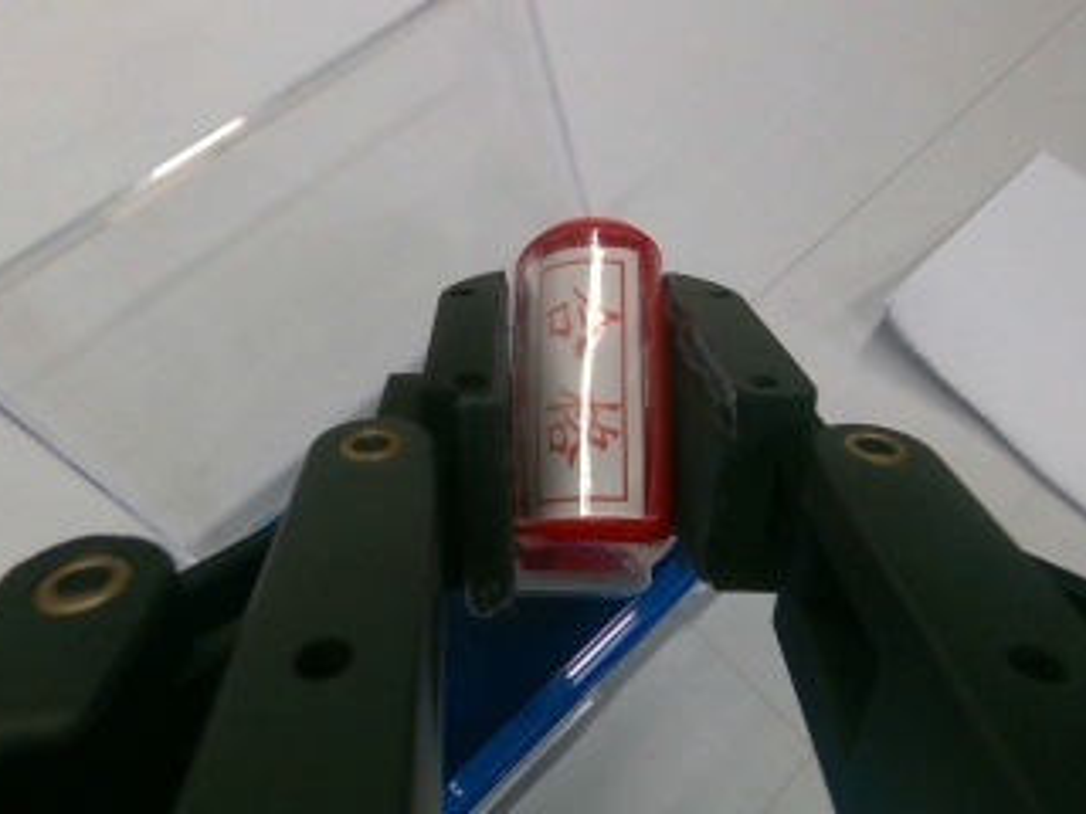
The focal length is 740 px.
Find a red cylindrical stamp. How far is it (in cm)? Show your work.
Pixel: (588, 340)
Edge pixels: (586, 218), (595, 567)
Size in pixels = √((595 - 586)² + (567 - 218)²) = 349 px
Physical size ≈ 5.0 cm
Distance from the camera = focal length × physical size / size in pixels = 740 × 5.0 / 349 = 10.6 cm
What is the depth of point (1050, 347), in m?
0.212
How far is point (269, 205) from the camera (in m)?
0.243
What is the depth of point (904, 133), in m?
0.247
